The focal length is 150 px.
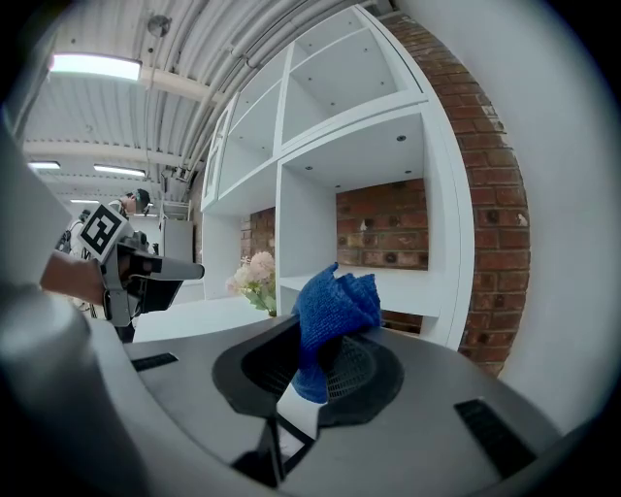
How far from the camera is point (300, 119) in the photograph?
1.044 ft

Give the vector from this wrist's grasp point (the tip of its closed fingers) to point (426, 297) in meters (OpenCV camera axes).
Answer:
(0.154, 0.011, 0.051)

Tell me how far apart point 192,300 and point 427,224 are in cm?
167.7

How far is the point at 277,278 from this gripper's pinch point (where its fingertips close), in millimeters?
202

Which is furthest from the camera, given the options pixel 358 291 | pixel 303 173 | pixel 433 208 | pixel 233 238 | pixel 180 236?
pixel 180 236

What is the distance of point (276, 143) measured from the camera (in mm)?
296

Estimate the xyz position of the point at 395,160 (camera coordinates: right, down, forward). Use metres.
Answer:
(0.165, -0.174, 0.246)

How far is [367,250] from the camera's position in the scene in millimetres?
498

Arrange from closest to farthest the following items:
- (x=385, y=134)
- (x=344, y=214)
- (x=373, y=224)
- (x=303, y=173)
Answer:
(x=385, y=134) → (x=303, y=173) → (x=373, y=224) → (x=344, y=214)

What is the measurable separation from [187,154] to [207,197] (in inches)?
109.50

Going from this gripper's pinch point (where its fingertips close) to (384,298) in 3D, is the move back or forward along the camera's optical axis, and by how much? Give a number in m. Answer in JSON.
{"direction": "forward", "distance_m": 0.069}

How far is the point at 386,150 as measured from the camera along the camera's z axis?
0.221 m

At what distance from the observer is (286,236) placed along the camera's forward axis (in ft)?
0.984

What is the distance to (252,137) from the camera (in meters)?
0.582

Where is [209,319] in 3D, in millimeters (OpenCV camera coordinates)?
(-457, 319, 539)

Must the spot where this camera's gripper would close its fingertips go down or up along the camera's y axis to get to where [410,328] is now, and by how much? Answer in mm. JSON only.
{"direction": "down", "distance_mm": 214}

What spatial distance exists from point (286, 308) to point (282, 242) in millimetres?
141

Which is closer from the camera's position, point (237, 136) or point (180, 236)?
point (237, 136)

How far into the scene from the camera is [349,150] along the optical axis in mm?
235

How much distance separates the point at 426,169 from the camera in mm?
218

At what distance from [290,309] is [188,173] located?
12.997 ft

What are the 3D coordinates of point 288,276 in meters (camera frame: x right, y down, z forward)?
(-0.049, 0.059, 0.303)

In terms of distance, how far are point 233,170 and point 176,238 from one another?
2648 mm

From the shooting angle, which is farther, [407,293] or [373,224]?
[373,224]

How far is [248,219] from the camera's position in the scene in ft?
3.286

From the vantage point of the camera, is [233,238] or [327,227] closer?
[327,227]

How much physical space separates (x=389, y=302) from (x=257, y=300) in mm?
356
